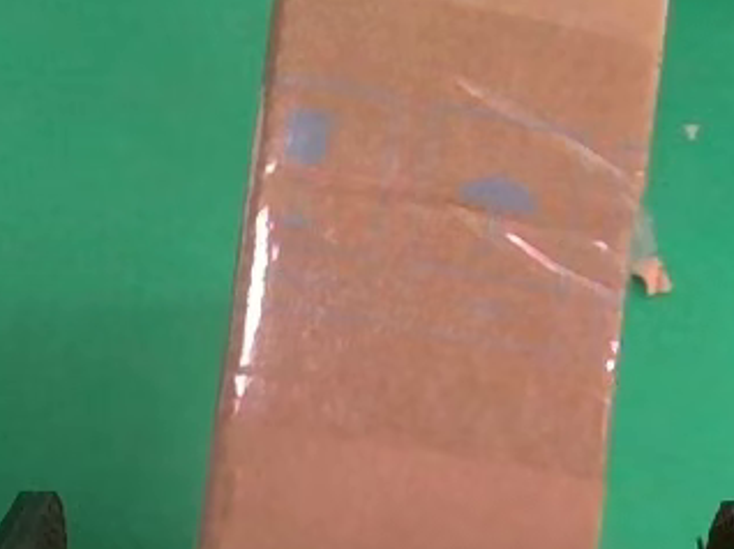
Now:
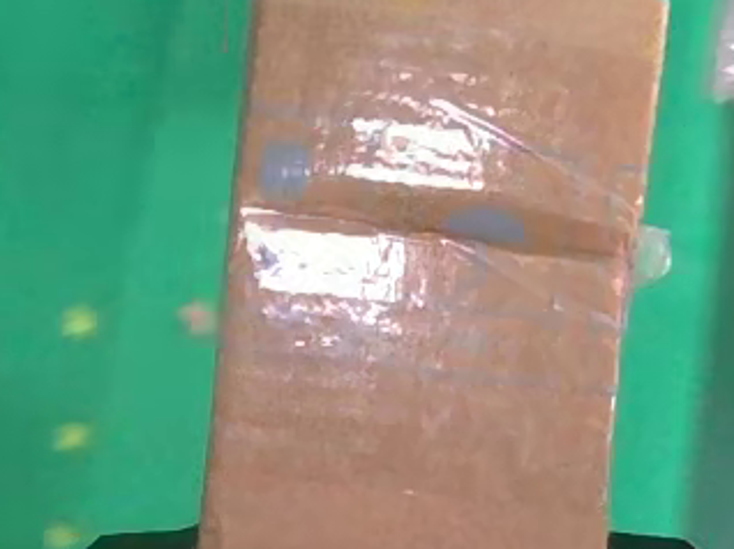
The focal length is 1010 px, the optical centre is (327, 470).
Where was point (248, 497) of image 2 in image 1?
moved
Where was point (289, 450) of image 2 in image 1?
moved
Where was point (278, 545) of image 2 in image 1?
moved
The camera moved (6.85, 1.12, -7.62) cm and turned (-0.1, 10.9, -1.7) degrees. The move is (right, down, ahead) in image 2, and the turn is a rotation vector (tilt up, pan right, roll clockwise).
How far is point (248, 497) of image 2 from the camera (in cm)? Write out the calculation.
In image 1: it moved, so can't triangulate
Depth ≈ 12.1 cm
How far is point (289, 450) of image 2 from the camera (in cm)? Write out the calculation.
In image 1: it moved, so can't triangulate
Depth ≈ 12.1 cm
